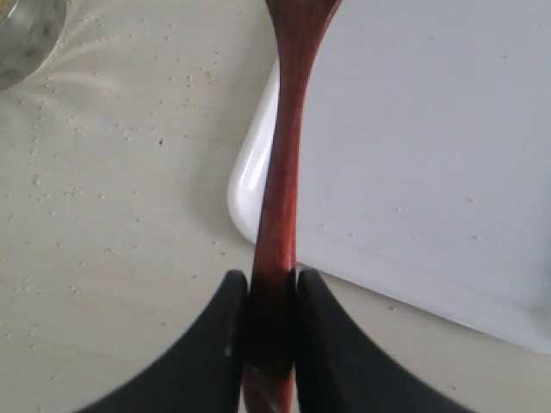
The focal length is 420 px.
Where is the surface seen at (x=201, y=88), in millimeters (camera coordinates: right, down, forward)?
(-45, -64, 270)

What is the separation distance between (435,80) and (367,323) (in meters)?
0.14

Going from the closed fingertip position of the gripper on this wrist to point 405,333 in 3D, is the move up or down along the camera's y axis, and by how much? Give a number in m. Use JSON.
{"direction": "down", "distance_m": 0.042}

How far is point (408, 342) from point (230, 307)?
15.5 cm

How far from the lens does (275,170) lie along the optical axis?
0.11 metres

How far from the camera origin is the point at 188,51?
27.7 cm

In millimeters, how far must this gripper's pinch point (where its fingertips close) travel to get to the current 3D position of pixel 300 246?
115

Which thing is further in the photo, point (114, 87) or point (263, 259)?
point (114, 87)

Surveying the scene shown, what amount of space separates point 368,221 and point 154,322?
13.2cm

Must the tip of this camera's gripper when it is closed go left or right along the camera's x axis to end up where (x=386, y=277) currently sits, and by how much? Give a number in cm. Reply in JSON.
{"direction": "right", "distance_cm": 6.0}

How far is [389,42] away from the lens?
10.06 inches

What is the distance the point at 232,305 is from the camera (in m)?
0.09

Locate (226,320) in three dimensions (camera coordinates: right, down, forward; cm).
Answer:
(-1.0, 2.7, 8.8)

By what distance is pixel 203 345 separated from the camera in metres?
0.08

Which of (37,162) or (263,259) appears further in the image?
(37,162)

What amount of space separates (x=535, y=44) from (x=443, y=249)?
129mm

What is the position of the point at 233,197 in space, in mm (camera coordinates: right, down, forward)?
(-23, 5, 241)

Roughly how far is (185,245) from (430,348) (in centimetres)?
14.2

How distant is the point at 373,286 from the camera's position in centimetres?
22.1

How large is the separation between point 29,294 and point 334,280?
181 millimetres

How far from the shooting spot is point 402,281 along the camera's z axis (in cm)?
22.2

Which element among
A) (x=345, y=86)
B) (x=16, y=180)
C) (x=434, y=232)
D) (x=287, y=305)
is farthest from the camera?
(x=16, y=180)

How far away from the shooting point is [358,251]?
23.2cm

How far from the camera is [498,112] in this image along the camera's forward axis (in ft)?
0.77

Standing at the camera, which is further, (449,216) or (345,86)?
(345,86)

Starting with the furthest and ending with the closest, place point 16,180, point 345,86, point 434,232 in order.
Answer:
point 16,180 > point 345,86 > point 434,232

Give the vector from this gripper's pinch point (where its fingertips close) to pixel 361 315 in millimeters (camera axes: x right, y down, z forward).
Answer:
(47, 35, 104)
